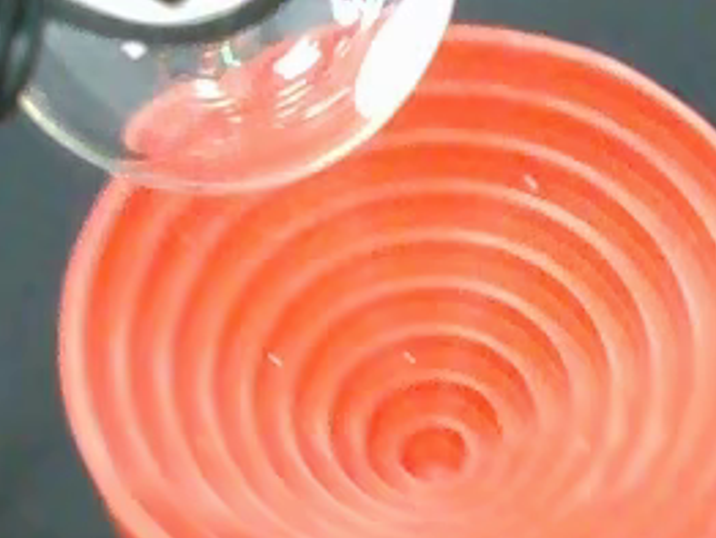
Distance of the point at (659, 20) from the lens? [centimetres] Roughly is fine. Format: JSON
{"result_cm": 32}

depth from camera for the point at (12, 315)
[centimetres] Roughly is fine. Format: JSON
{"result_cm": 28}

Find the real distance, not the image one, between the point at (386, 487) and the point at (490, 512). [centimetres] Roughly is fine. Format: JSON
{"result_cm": 2}

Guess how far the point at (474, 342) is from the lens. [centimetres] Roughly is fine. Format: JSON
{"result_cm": 24}

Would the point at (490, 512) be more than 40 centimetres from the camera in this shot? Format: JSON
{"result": false}

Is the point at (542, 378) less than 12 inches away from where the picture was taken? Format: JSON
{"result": true}

